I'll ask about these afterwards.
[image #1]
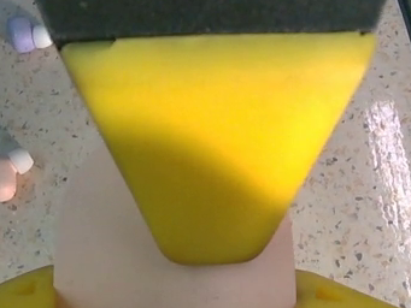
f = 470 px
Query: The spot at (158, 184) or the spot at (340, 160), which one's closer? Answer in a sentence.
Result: Pretty sure it's the spot at (158, 184).
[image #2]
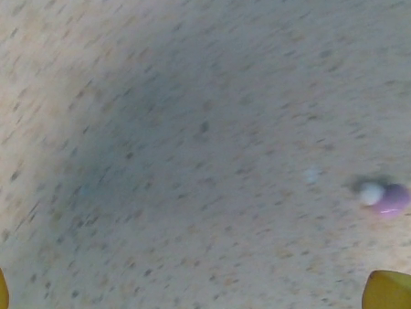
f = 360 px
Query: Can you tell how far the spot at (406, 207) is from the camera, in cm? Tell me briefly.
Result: Looks like 21.0 centimetres.
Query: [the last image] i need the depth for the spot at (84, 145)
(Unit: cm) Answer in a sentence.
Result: It's about 16.9 centimetres away.
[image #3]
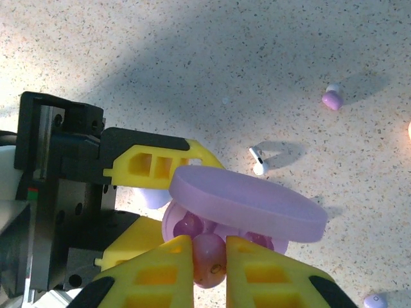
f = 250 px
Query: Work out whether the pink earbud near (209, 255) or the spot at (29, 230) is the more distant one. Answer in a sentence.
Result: The spot at (29, 230) is the farther one.
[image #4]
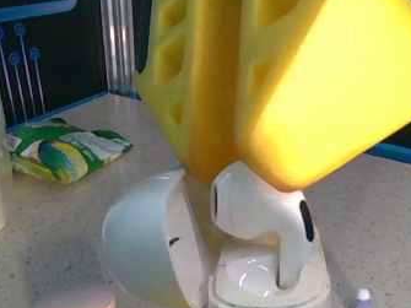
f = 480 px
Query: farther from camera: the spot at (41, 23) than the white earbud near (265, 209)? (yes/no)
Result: yes
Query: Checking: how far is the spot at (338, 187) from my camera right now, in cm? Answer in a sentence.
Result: The spot at (338, 187) sits about 57.7 centimetres away.
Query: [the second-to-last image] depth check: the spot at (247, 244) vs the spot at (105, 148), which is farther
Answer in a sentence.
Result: The spot at (105, 148) is further away.
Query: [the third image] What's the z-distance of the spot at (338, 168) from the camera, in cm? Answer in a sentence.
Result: It's about 27.0 centimetres away.
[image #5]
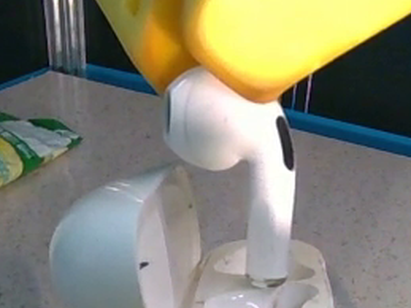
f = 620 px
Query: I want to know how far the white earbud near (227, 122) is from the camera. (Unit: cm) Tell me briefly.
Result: Maybe 8.3 centimetres.
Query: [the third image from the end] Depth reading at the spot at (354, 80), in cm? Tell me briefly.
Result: About 26.5 centimetres from the camera.
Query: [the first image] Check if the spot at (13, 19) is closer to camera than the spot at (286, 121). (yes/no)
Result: no
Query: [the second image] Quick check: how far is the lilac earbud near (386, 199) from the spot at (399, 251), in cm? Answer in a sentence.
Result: The distance is about 3.6 centimetres.
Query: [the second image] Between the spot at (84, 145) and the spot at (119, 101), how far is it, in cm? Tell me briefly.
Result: About 2.8 centimetres, straight-line.
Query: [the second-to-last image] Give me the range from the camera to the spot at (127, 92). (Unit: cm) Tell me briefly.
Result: About 92.6 centimetres.
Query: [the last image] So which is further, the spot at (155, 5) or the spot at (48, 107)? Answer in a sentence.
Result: That's the spot at (48, 107).
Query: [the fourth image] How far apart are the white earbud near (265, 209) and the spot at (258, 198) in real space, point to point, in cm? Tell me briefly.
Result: ~0.2 centimetres
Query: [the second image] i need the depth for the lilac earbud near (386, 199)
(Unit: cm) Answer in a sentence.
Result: It's about 19.3 centimetres away.
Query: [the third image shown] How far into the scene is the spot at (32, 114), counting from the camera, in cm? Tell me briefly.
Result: Looks like 10.8 centimetres.
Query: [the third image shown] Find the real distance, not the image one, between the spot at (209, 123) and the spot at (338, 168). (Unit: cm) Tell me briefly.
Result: Looks like 15.2 centimetres.
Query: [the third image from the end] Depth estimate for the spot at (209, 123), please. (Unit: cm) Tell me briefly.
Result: Roughly 29.7 centimetres from the viewpoint.
